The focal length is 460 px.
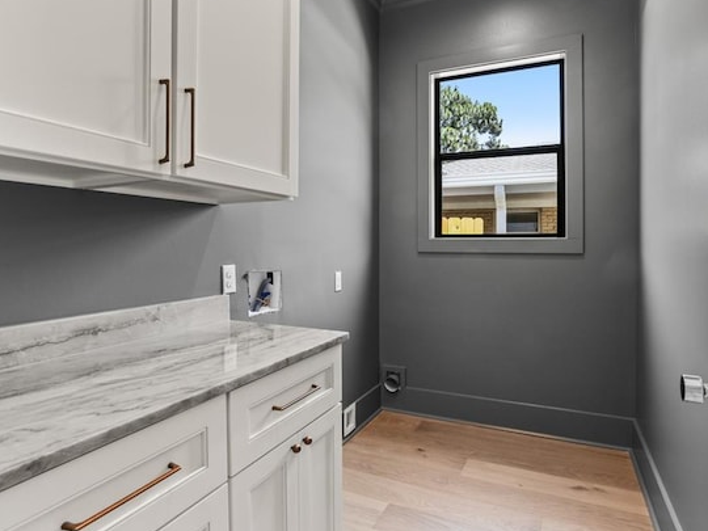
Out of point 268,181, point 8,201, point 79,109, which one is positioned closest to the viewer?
point 79,109

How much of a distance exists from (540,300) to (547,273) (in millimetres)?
167

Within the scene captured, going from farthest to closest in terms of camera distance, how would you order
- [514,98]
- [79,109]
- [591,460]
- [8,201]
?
[514,98]
[591,460]
[8,201]
[79,109]

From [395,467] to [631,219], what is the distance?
5.96 ft

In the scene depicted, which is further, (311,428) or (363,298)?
(363,298)

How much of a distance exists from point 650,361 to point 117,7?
7.60ft

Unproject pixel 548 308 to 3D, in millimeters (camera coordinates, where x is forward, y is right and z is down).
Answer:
(2639, 1143, 253)

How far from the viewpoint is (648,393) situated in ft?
6.76

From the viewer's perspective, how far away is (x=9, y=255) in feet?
3.75

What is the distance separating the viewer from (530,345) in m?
2.68

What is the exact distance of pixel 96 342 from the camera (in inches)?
51.6

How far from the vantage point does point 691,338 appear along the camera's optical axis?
1.37 metres

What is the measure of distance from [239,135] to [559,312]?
2.09 meters

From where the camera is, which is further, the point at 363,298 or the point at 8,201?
the point at 363,298

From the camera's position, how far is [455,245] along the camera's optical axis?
285 cm

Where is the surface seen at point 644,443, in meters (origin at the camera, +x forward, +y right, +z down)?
(2.10, 1.37, 0.84)

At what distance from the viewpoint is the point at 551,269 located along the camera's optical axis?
104 inches

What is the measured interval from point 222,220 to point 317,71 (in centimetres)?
106

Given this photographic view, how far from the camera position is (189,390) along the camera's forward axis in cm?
97

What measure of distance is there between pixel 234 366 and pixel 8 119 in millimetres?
673

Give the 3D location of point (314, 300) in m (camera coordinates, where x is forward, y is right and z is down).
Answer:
(2.34, -0.20, 0.18)

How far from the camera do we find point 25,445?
28.8 inches

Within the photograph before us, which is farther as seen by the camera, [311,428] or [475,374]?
[475,374]
